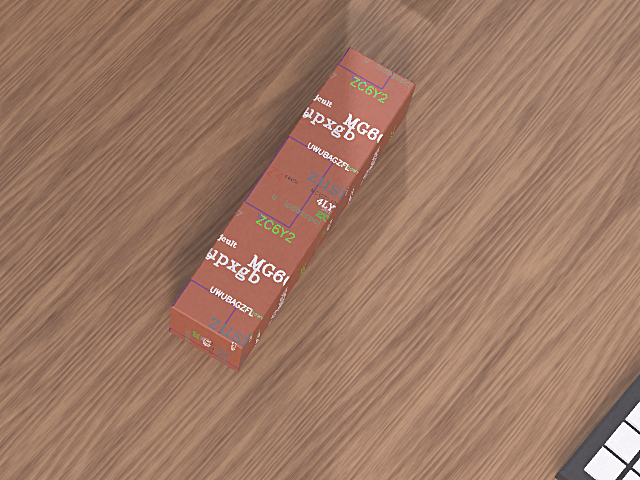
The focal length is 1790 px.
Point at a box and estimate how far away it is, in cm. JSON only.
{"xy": [291, 210], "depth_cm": 97.3}
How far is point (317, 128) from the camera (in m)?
0.995
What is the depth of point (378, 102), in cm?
100.5
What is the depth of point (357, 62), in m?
1.014
